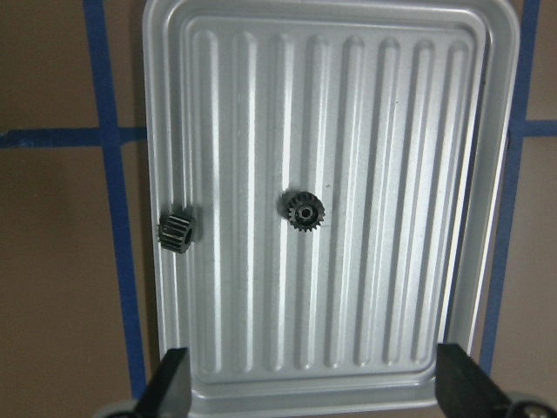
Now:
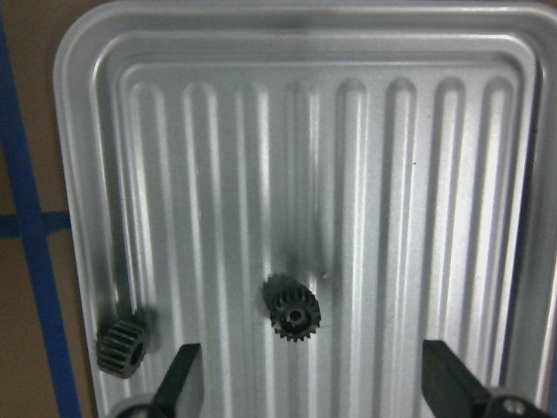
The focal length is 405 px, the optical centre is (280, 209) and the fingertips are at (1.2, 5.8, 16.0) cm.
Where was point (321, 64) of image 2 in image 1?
[333, 24]
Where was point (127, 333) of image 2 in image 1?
[180, 222]
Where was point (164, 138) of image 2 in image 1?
[216, 74]
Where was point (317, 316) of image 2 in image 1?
[322, 213]
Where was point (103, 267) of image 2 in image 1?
[165, 171]
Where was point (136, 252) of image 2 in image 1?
[189, 162]
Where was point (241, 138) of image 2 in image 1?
[272, 77]
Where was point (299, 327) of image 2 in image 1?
[308, 222]
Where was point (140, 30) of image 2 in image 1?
out of view
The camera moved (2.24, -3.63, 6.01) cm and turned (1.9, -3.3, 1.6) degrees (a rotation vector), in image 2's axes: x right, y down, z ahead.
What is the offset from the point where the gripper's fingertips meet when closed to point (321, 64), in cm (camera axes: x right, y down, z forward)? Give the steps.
Same point in image 1: (333, 24)
Lens distortion: small
Without the rotation = (333, 24) rotated by (-1.9, 3.3, -1.6) degrees = (351, 37)
Shift in x = 351 − 321 = 30 px
Pixels from centre = 351 − 280 = 71 px
Depth = (focal length × move right − pixels from centre × move ahead) ÷ shift = (405 × 2.24 − 71 × 6.01) ÷ 30 = (907.2 − 426.71) ÷ 30 = 480.49 ÷ 30 = 16.0 cm
Right of the camera = (x − centre x) × depth ÷ focal length = (321 − 280) × 16.0 ÷ 405 = 1.6 cm
Down from the camera = (y − centre y) × depth ÷ focal length = (64 − 209) × 16.0 ÷ 405 = -5.7 cm
From the fingertips = (right, down, depth) − fingertips = (1.6, -5.7, 16.0) − (1.2, 5.8, 16.0) = (0.4, -11.5, 0.0) cm
Between the fingers? no
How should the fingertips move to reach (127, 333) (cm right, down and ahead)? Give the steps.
Same point in image 1: (180, 222)
Lens distortion: small
Without the rotation = (180, 222) rotated by (-1.9, 3.3, -1.6) degrees = (205, 238)
Shift in y = 238 − 333 = -95 px
Pixels from centre = 238 − 209 = 29 px
Depth = (focal length × move down − pixels from centre × move ahead) ÷ shift = (405 × (-3.63) − 29 × 6.01) ÷ (-95) = (-1470.15 − 174.29) ÷ (-95) = -1644.44 ÷ (-95) = 17.3 cm
Right of the camera = (x − centre x) × depth ÷ focal length = (127 − 280) × 17.3 ÷ 405 = -6.5 cm
Down from the camera = (y − centre y) × depth ÷ focal length = (333 − 209) × 17.3 ÷ 405 = 5.3 cm
From the fingertips = (right, down, depth) − fingertips = (-6.5, 5.3, 17.3) − (1.2, 5.8, 16.0) = (-7.7, -0.5, 1.3) cm
Between the fingers? no
